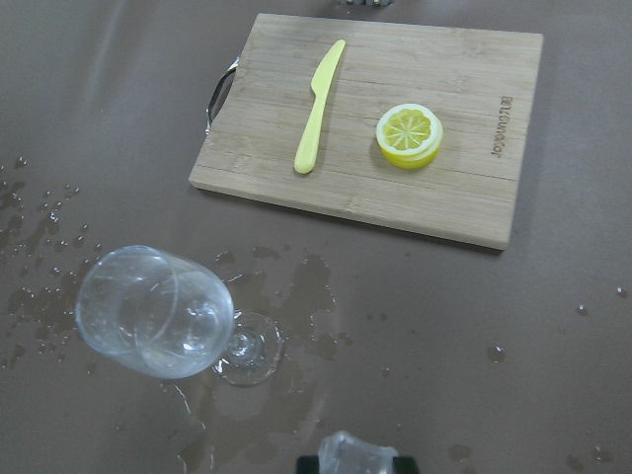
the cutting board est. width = 32 centimeters.
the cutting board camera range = 47 centimeters.
